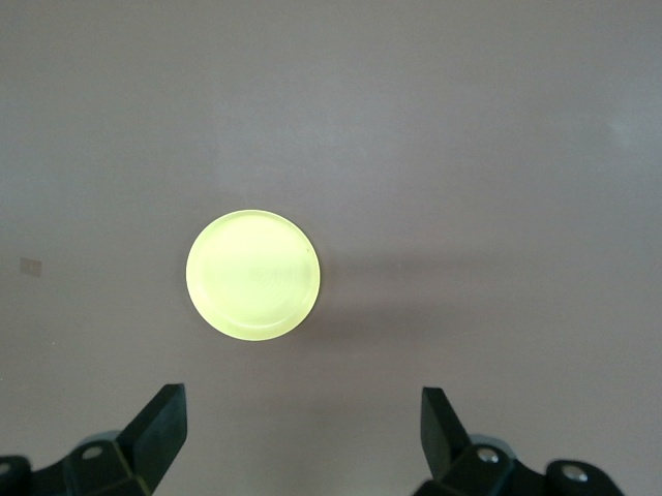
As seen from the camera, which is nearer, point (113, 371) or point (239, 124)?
point (239, 124)

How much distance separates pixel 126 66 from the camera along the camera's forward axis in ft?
1.762

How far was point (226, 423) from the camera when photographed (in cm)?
59.8

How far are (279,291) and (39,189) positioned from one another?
0.365 meters

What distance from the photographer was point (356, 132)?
0.550 m

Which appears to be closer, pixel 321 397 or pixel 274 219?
pixel 274 219

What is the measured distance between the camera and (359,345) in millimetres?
586

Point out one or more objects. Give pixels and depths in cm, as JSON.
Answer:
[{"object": "yellow plate", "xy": [253, 273], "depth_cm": 56.7}]

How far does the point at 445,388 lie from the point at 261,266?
32.6 centimetres

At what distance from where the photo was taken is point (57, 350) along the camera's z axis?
1.912 ft

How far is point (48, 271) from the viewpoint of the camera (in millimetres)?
569

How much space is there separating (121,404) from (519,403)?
1.958 ft

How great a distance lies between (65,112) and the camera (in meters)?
0.543

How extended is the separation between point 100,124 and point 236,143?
18.8cm

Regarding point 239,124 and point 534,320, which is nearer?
point 239,124

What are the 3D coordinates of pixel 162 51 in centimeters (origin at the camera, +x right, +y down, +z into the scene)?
(-23.0, -26.8, 53.5)

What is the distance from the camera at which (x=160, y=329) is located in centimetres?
58.1

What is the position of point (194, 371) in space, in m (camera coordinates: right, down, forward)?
(-0.205, 0.180, 0.589)
